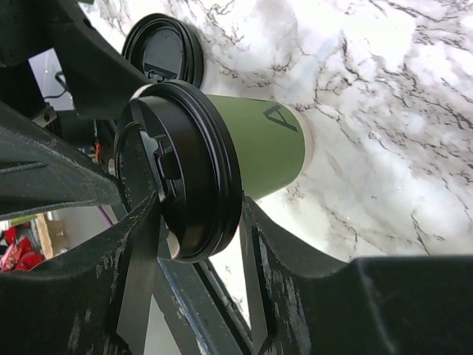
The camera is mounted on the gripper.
### Along the approach axis only, how far from the fingertips to the black lid at (162, 47)? (Unit: millimeters) Number only.
206

### How far left or right should I steer the arm to line up with the black lid at (162, 47)? (Unit: millimeters) Number only. Use signs: + is right.
-41

